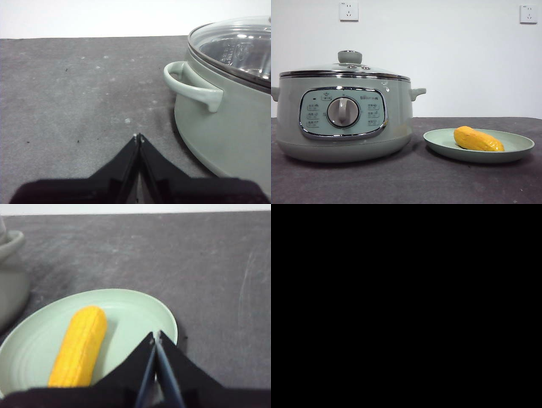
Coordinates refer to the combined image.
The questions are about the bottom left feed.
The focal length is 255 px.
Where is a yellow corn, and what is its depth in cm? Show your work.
Position in the image: (80, 347)
Edges: (62, 343), (98, 354)
Size in the image = sqrt((98 - 62)**2 + (354 - 343)**2) = 38 px
Real size ~ 4.0 cm
Distance = focal length * real size / size in the image = 255 * 4.0 / 38 = 26.8 cm
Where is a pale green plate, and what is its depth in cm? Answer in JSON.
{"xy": [135, 309], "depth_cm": 35.5}
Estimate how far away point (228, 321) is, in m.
0.333
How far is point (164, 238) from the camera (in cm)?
59.7
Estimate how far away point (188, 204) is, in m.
0.753
